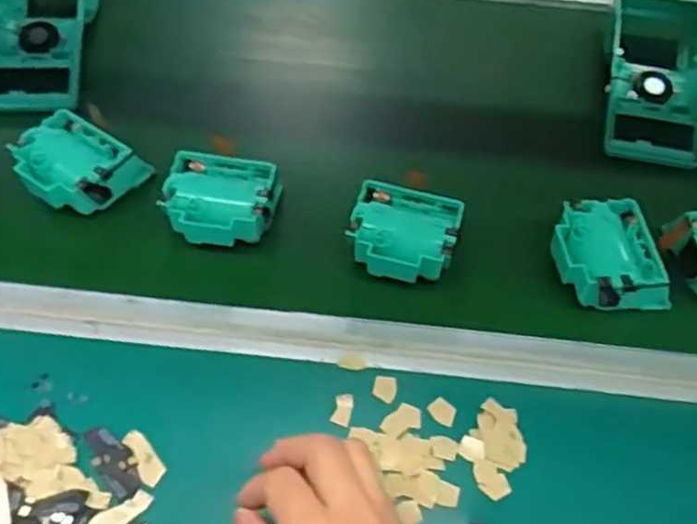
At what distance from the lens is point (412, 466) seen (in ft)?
1.423

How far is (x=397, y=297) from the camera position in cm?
51.9

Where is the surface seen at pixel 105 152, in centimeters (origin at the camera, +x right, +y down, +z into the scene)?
(-18.1, -8.1, 54.3)

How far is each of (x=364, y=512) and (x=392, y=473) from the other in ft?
0.291

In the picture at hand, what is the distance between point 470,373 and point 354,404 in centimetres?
7.9

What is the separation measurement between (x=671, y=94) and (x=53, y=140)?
20.17 inches

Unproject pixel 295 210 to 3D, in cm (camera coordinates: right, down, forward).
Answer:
(-4.1, -3.9, 55.8)

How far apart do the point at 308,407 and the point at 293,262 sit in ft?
0.395

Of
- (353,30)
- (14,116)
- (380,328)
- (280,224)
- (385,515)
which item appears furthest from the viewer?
(353,30)

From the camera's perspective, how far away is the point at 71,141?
21.59 inches

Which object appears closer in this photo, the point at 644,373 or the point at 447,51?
the point at 644,373

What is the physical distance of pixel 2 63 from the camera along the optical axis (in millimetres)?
630

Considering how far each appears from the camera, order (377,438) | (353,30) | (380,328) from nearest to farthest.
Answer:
(377,438), (380,328), (353,30)

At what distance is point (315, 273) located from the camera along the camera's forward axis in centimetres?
52.9

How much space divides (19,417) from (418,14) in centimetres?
55.9

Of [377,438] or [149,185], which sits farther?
[149,185]

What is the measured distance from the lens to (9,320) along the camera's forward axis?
19.16 inches

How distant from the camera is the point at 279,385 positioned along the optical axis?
463mm

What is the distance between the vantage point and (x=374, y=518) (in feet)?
1.124

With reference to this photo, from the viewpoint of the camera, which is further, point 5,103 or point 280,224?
point 5,103

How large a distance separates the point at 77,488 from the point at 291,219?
0.788 ft

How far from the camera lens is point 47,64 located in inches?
25.03

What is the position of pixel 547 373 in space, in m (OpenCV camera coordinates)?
(0.131, 0.073, 0.469)
